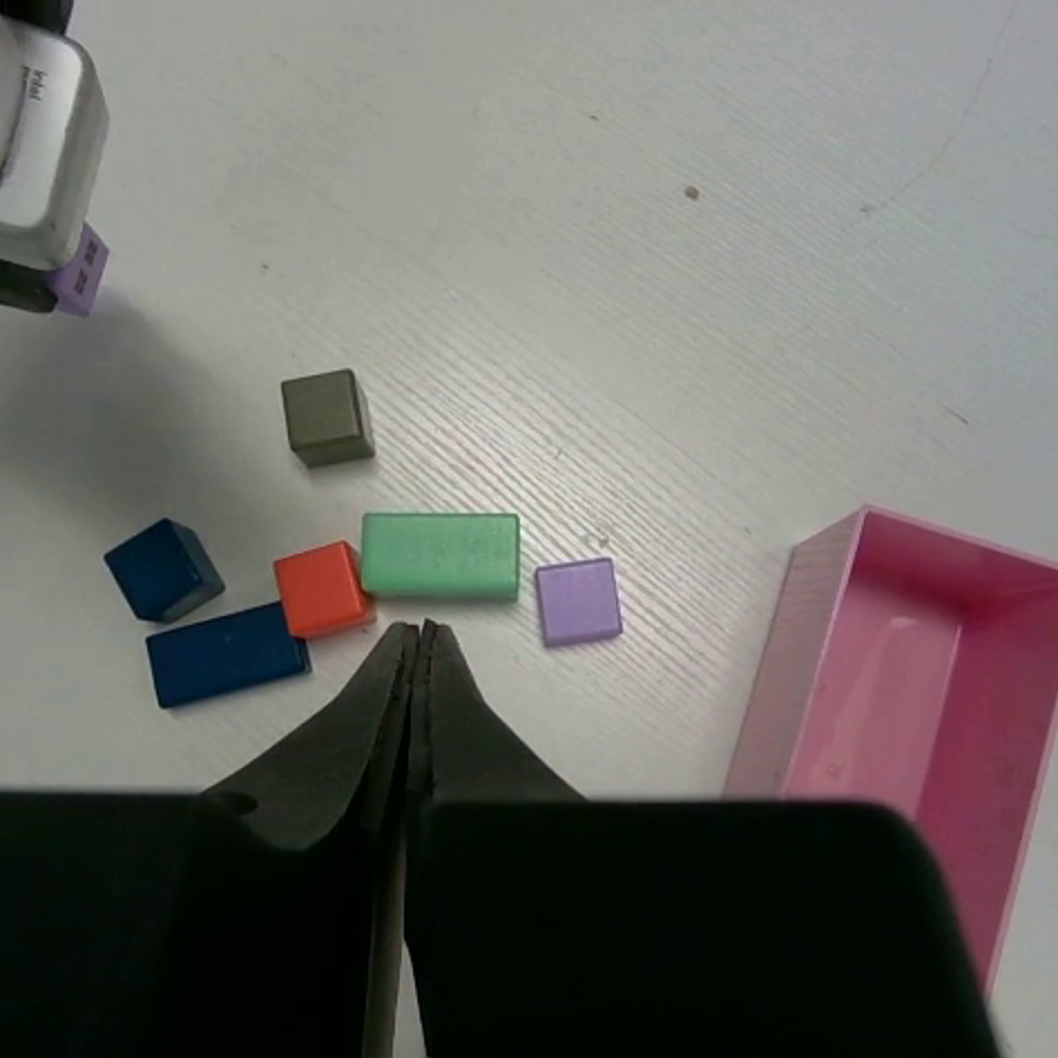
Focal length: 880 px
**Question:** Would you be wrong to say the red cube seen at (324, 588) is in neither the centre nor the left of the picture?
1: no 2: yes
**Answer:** 2

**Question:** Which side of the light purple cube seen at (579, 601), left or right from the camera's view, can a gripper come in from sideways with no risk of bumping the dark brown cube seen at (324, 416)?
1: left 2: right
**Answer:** 2

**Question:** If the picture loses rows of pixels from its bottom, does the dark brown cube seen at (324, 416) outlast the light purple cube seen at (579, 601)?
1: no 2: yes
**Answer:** 2

